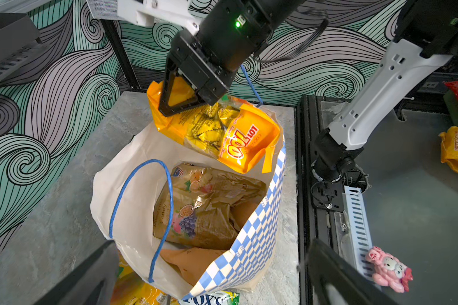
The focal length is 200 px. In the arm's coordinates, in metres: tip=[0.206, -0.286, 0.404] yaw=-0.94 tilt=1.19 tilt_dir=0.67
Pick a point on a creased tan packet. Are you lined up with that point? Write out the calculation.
Creased tan packet: at (210, 206)
Where the gripper would land if lowered straight down: (232, 302)
Gap right in the picture ≈ -0.036 m
Gap up in the picture ≈ 0.153 m
Picture right, in the arm's axes = (cos(yaw), sin(yaw)) = (cos(-0.94), sin(-0.94)) = (0.590, -0.808)
Picture up, in the arm's axes = (-sin(yaw), cos(yaw)) = (0.808, 0.590)
Move = gap right × picture right + gap up × picture up = -0.036 × (0.590, -0.808) + 0.153 × (0.808, 0.590) = (0.102, 0.119) m
Goal = tip + move = (0.206, -0.286) + (0.102, 0.119) = (0.308, -0.167) m
Distance to move = √(0.102² + 0.119²) = 0.157 m
Lined up (within 0.02 m)? 0.157 ≥ 0.02, so no
